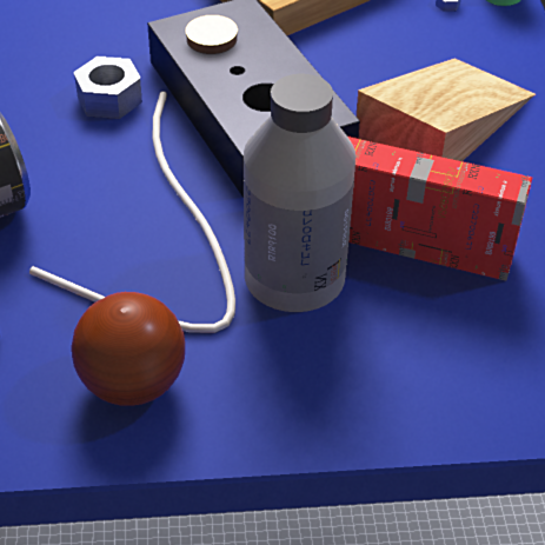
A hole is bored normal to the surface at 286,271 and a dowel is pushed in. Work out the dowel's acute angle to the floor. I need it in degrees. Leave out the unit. 0
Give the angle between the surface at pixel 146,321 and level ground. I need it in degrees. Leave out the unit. 25
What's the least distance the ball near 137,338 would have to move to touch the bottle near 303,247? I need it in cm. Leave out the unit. 6
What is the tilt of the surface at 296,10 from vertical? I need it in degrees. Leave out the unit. 0
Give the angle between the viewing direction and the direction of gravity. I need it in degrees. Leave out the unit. 44
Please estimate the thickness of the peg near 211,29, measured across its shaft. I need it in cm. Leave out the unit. 3
